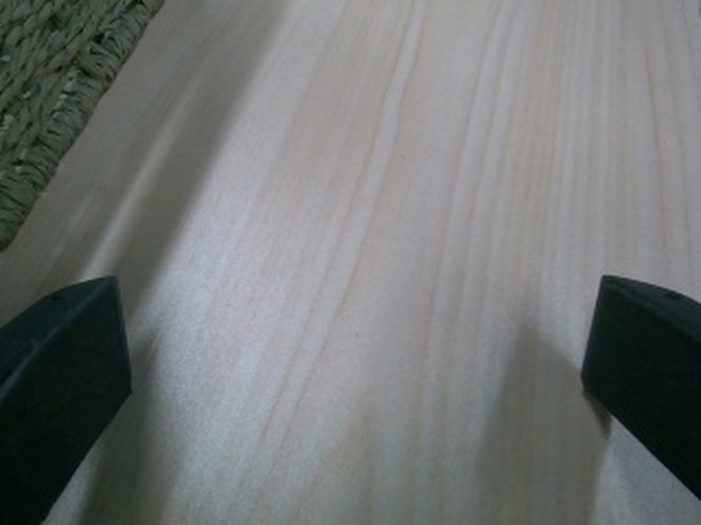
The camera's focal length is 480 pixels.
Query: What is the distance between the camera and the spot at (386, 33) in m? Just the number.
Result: 0.147
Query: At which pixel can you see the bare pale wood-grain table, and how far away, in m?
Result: (393, 219), 0.116 m
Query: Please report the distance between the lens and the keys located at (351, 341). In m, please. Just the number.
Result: Not found.
